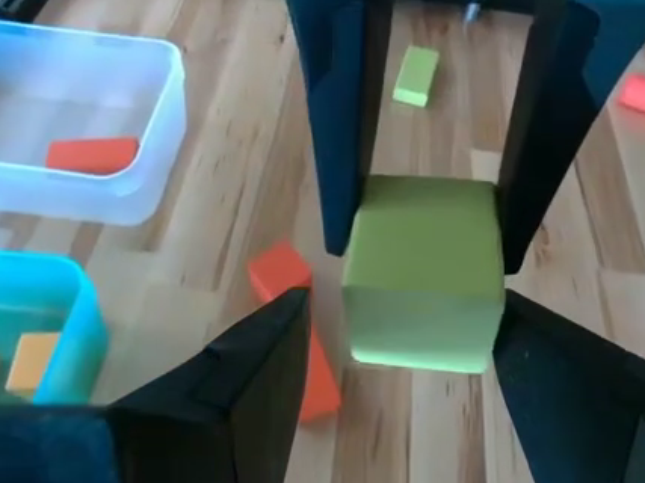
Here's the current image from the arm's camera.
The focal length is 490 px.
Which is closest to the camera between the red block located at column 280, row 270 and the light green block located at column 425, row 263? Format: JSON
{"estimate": "light green block"}

